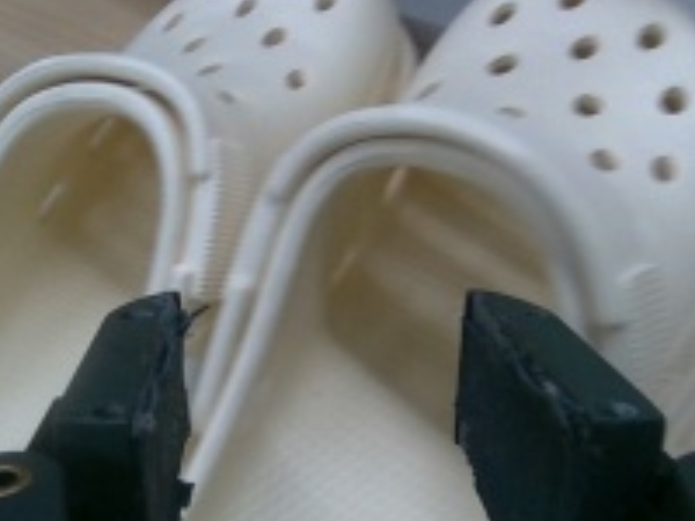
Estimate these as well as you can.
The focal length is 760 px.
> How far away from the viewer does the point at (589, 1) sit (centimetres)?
21.7 centimetres
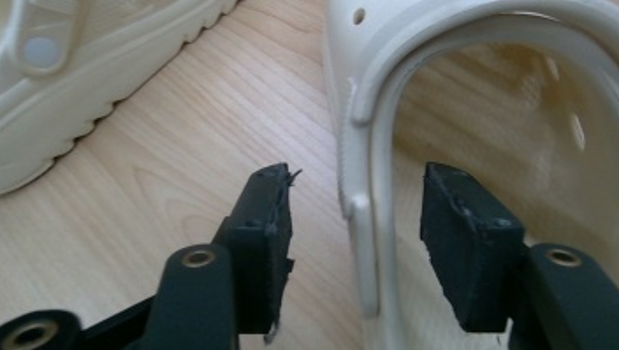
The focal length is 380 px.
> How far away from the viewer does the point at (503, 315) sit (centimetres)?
7.4 centimetres
